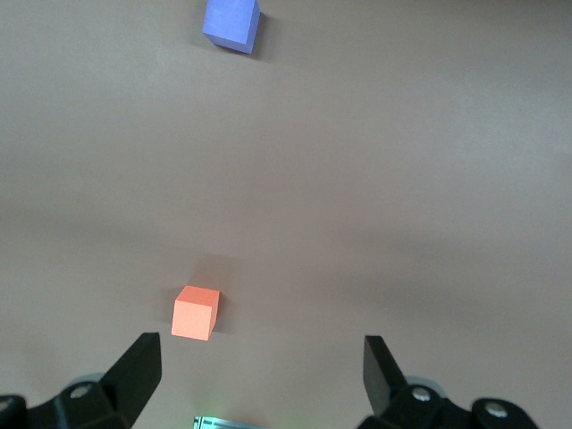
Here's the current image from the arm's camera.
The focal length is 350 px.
I need the width of the orange block at pixel (195, 303).
=> About 67 mm.
Can you tell me whether the blue block at pixel (231, 20) or the orange block at pixel (195, 303) is closer to the camera?
=> That's the blue block.
